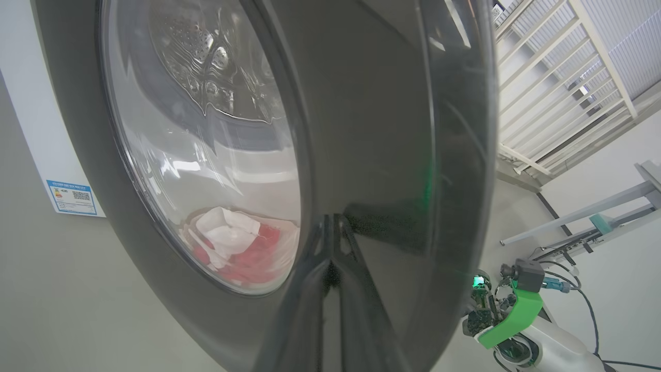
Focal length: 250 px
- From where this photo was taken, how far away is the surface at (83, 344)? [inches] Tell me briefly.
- The estimated depth of the surface at (83, 344) from the camera is 18.2 in.
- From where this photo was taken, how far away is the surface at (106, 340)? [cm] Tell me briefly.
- Looking through the camera, the surface at (106, 340) is about 48.2 cm away.
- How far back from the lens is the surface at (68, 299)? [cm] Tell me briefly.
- The depth of the surface at (68, 299) is 49.7 cm.
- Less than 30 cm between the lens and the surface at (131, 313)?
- no
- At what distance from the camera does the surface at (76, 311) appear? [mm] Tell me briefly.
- The surface at (76, 311) is at a depth of 491 mm.
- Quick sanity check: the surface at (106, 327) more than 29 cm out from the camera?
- yes
